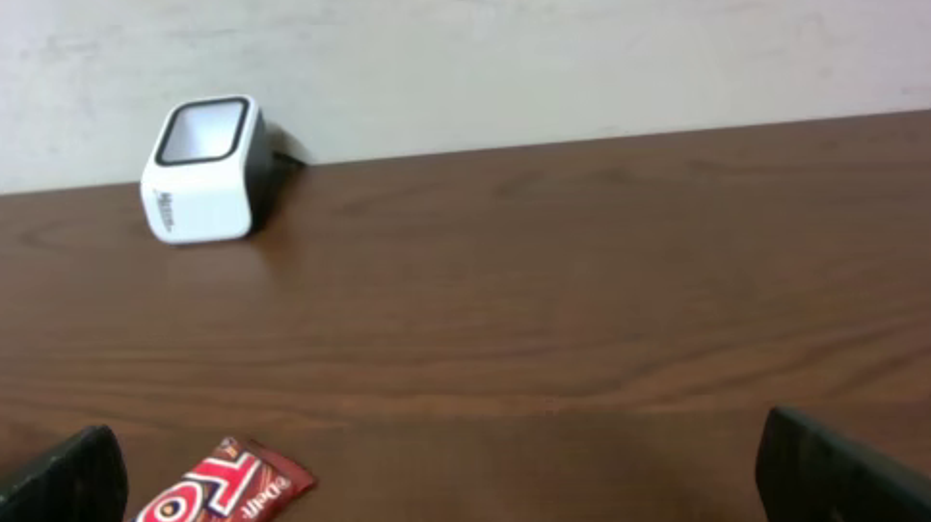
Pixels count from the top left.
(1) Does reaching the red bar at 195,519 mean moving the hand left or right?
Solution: left
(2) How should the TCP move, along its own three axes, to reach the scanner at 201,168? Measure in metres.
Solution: left: 0.178 m, then down: 0.073 m, then forward: 0.387 m
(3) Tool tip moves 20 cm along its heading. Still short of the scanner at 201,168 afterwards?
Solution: yes
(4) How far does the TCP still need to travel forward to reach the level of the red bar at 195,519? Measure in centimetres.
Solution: 11.7 cm
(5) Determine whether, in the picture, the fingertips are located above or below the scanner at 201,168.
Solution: below
